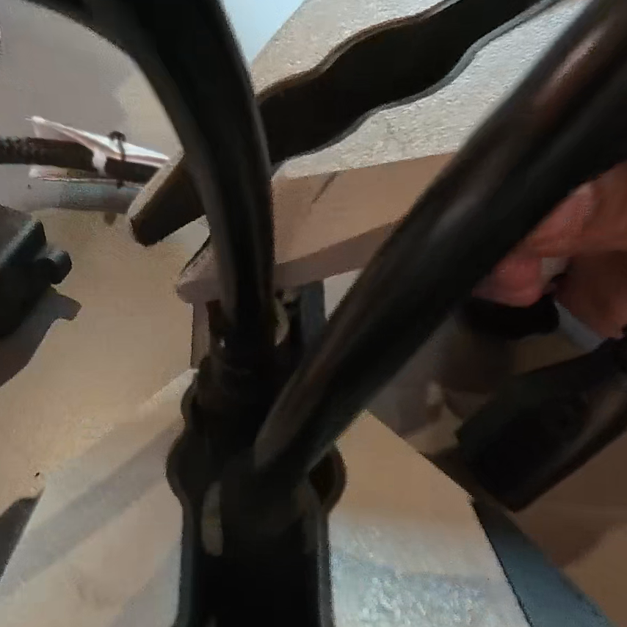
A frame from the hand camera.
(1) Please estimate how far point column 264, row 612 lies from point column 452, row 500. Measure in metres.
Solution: A straight line from point column 264, row 612 to point column 452, row 500 would be 0.048 metres long.
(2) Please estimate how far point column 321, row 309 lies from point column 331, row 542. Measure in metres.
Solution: A straight line from point column 321, row 309 to point column 331, row 542 would be 0.075 metres long.
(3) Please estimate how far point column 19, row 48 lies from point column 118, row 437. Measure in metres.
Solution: A straight line from point column 19, row 48 to point column 118, row 437 would be 0.226 metres long.
